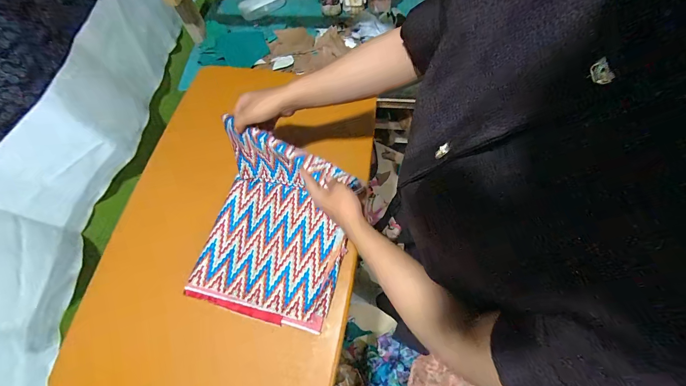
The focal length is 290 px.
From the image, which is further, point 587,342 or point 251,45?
point 251,45

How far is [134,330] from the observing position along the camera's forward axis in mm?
541

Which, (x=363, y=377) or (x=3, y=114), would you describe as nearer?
(x=3, y=114)

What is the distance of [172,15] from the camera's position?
938 millimetres

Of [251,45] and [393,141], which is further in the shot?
[393,141]

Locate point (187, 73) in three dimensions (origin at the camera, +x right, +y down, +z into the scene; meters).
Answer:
(-0.484, -0.372, 0.903)

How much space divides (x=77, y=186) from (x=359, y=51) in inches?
27.33

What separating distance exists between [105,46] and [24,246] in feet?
1.547

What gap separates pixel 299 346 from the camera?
582 mm

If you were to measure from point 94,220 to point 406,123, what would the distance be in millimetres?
979

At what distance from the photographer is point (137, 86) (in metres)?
0.784

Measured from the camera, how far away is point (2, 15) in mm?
486

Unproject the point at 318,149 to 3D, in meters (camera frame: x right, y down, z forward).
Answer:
(-0.058, -0.100, 0.671)

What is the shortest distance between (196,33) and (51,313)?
2.704 ft

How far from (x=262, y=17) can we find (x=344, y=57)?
739 millimetres

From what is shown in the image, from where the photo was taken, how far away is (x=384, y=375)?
1050mm

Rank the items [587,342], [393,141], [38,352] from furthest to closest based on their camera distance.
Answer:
[393,141], [38,352], [587,342]

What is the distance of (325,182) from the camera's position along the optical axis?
1.554ft

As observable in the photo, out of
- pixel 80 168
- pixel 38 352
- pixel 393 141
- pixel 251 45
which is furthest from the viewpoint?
pixel 393 141

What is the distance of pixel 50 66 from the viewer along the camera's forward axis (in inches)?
21.99

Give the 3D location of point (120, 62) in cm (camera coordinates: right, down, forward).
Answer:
(-56.0, -32.8, 73.0)

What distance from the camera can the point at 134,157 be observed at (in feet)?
2.679

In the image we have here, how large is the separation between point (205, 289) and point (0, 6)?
0.584 m
